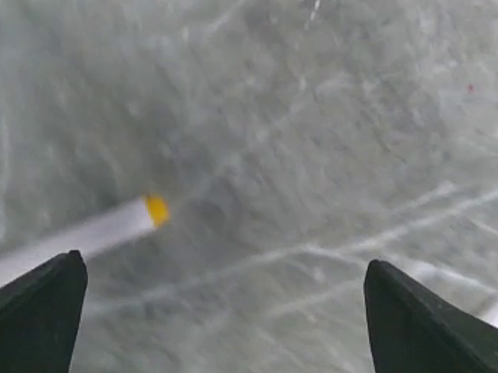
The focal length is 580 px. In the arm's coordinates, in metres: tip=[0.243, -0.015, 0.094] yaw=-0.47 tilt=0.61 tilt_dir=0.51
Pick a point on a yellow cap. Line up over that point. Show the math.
Yellow cap: pixel (157, 206)
Where the gripper would land: (155, 169)
Gap right in the picture ≈ 0.000 m
Gap up in the picture ≈ -0.015 m
Picture right, in the arm's axes = (cos(yaw), sin(yaw)) = (cos(-0.47), sin(-0.47)) = (0.892, -0.453)
Picture up, in the arm's axes = (-sin(yaw), cos(yaw)) = (0.453, 0.892)
Move = gap right × picture right + gap up × picture up = 0.000 × (0.892, -0.453) + (-0.015) × (0.453, 0.892) = (-0.007, -0.013) m
Goal = tip + move = (0.243, -0.015) + (-0.007, -0.013) = (0.236, -0.028) m
Distance to move = √((-0.007)² + (-0.013)²) = 0.015 m
Lined up before moving (within 0.02 m)? 0.015 < 0.02, so yes
